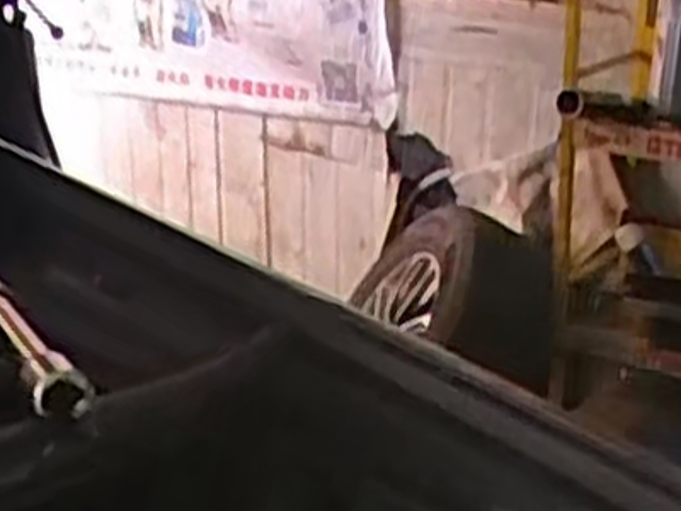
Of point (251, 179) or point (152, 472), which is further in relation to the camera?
point (251, 179)

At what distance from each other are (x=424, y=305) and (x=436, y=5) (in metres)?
0.586

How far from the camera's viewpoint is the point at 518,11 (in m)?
2.213

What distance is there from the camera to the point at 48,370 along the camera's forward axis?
1.550 ft

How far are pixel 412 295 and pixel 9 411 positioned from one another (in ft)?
6.188

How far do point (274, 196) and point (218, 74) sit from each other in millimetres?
322

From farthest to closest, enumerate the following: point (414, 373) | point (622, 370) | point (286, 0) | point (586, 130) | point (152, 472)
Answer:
point (286, 0)
point (622, 370)
point (586, 130)
point (414, 373)
point (152, 472)

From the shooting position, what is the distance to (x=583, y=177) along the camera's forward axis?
7.419 ft

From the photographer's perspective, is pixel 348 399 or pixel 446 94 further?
pixel 446 94

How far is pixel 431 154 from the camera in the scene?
102.84 inches

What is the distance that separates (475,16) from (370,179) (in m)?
0.535

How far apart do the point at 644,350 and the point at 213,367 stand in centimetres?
179.1

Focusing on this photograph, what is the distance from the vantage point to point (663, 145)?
197.9 centimetres

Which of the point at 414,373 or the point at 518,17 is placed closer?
the point at 414,373

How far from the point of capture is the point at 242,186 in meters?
2.978

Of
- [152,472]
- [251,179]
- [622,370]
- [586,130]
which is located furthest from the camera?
[251,179]

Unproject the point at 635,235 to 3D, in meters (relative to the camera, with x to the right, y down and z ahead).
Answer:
(0.576, -0.039, 2.326)

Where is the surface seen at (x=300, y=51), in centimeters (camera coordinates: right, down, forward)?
(-8.6, -44.2, 264.4)

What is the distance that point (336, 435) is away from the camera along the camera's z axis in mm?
528

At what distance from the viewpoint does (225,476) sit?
0.510 meters

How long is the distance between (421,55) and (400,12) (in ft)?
0.306

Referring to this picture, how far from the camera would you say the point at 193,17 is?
2758 millimetres

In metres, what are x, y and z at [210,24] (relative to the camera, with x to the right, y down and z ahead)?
(-0.292, -0.519, 2.755)
